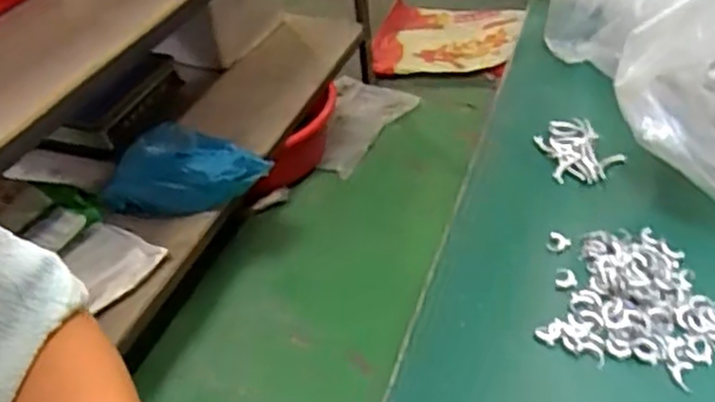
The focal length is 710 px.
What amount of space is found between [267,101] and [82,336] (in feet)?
4.046

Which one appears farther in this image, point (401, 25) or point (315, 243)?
point (401, 25)

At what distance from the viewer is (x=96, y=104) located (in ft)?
4.904

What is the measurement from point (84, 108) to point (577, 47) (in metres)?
1.159

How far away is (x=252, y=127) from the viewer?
5.065 ft

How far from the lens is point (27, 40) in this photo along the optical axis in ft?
3.884

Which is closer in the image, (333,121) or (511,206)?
(511,206)

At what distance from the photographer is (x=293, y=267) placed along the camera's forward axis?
1463 mm

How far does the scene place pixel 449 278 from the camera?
1.394 feet

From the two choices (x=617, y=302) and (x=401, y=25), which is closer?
(x=617, y=302)

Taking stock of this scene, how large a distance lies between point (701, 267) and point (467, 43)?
61.84 inches

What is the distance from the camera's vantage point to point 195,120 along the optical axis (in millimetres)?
1573

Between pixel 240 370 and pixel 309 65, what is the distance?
0.654 m

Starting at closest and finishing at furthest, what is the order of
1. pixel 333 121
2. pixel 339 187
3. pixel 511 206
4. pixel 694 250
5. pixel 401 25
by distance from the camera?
pixel 694 250
pixel 511 206
pixel 339 187
pixel 333 121
pixel 401 25

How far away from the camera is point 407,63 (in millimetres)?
1933

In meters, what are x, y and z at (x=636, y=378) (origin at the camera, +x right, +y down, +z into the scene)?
(0.141, 0.090, 0.360)

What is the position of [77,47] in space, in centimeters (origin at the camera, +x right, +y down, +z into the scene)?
(-45.9, -25.1, 116.5)

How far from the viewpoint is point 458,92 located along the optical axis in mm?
1826

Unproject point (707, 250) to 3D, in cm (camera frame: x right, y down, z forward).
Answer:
(20.5, 2.9, 41.7)

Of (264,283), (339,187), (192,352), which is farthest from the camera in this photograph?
(339,187)

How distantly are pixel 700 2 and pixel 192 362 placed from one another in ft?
3.528

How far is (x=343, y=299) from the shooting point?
1323 millimetres

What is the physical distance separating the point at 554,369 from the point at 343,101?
5.002 feet
